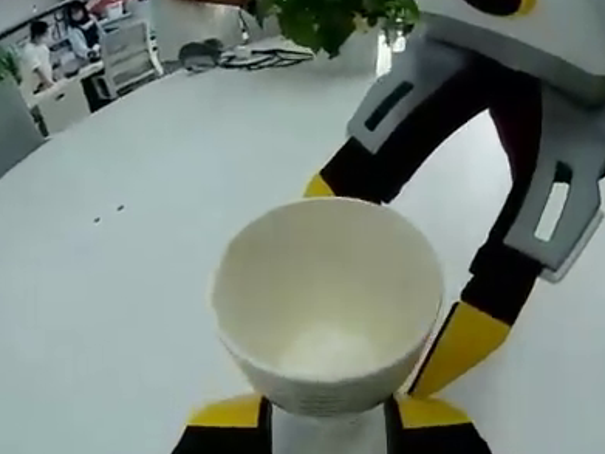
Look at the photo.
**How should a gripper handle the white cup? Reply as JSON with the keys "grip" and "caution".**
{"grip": "hold it gently by its outer sides", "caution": "avoid squeezing hard, as the cup could deform"}

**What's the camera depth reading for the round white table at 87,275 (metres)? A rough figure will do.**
approx. 0.28 m

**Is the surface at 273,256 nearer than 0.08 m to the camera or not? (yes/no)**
no

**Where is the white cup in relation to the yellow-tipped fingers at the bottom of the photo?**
Between the fingers

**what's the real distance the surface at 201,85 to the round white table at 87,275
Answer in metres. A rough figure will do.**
approx. 0.57 m

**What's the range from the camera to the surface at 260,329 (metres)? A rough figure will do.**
approx. 0.11 m

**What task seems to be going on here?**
Two grippers seem to be handling a white cup above a table.

